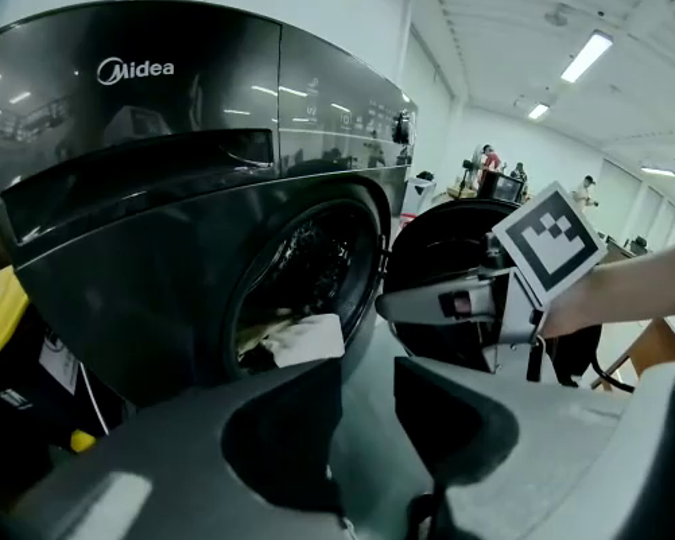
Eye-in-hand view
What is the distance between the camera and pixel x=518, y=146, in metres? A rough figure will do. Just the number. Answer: 3.22
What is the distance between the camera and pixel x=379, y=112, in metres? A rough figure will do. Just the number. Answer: 0.23
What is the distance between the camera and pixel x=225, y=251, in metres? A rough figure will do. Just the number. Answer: 0.16
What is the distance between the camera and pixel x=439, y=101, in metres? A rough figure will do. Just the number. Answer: 2.78
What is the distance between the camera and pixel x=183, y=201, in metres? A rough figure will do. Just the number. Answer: 0.12
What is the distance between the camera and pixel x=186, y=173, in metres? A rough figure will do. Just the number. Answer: 0.11
